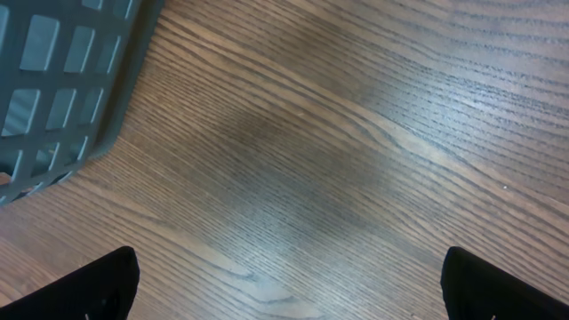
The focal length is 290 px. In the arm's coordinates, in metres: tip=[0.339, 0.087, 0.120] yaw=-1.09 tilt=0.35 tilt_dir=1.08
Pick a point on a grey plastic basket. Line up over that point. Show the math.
Grey plastic basket: pixel (44, 92)
Spot straight below the gripper: (319, 177)
Offset right in the image ≈ -0.137 m
Offset up in the image ≈ 0.058 m
Image right, in the arm's axes = (cos(yaw), sin(yaw)) = (cos(-1.09), sin(-1.09)) = (0.462, -0.887)
Image up, in the arm's axes = (-sin(yaw), cos(yaw)) = (0.887, 0.462)
Move = offset right × image right + offset up × image up = -0.137 × (0.462, -0.887) + 0.058 × (0.887, 0.462) = (-0.012, 0.148) m
Goal = tip + move = (0.339, 0.087) + (-0.012, 0.148) = (0.327, 0.235) m
Length of the move = √((-0.012)² + 0.148²) = 0.148 m
Lined up before moving (within 0.02 m)? 0.148 ≥ 0.02, so no
